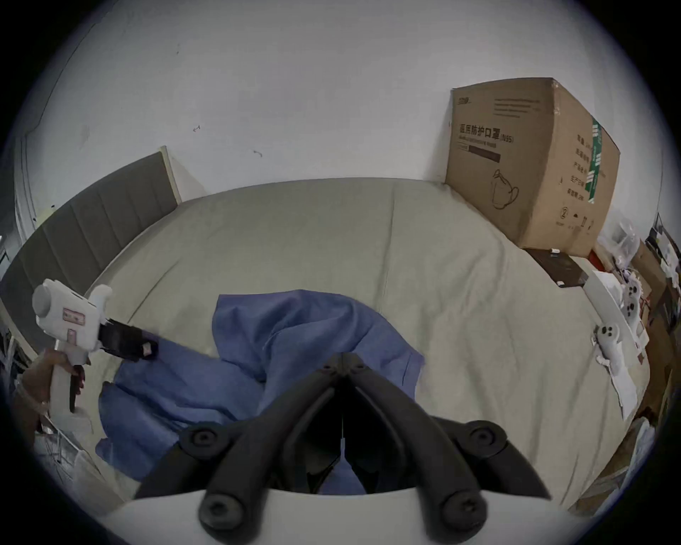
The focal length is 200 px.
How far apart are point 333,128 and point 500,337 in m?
0.937

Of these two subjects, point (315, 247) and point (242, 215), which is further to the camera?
point (242, 215)

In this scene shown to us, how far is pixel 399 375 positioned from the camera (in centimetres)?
20.3

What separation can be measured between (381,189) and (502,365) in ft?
2.235

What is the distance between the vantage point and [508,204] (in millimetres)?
445

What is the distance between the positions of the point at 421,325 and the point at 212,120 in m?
1.185

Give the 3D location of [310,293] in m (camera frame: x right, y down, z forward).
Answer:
(-0.045, 0.031, 0.302)

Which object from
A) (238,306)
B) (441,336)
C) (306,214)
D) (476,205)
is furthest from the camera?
(476,205)

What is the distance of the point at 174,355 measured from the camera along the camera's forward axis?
213mm

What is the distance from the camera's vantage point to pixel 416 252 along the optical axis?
0.391m

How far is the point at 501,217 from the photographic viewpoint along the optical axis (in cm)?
48.4

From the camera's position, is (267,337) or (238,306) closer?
(267,337)

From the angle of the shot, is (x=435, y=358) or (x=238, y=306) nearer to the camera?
(x=435, y=358)

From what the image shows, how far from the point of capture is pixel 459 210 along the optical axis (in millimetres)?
575

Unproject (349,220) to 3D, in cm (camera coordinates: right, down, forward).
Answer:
(2.5, -13.4, 50.7)

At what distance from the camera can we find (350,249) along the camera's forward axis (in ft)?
1.326

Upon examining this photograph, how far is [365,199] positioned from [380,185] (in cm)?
18.8

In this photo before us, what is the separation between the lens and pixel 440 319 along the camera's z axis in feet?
0.863

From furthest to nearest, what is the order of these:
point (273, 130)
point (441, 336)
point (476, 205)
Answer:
point (273, 130)
point (476, 205)
point (441, 336)

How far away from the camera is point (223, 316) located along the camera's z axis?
0.266 m

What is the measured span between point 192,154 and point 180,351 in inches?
42.84

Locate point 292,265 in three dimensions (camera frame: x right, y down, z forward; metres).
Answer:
(-0.090, -0.013, 0.371)

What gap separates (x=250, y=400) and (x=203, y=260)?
0.362 meters
